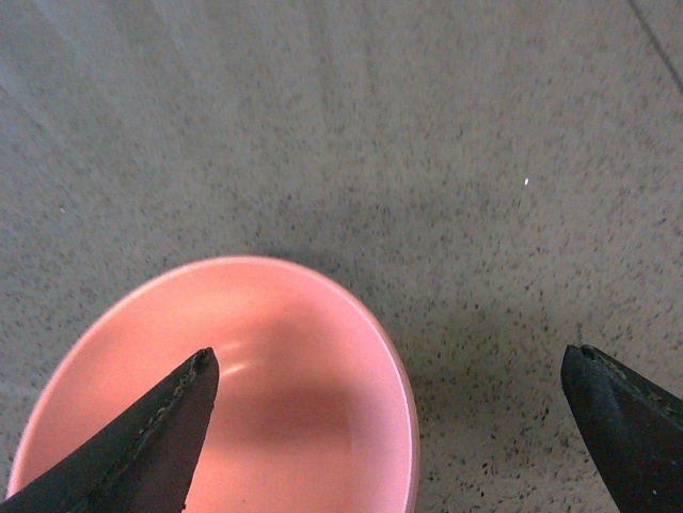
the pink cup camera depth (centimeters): 18.6
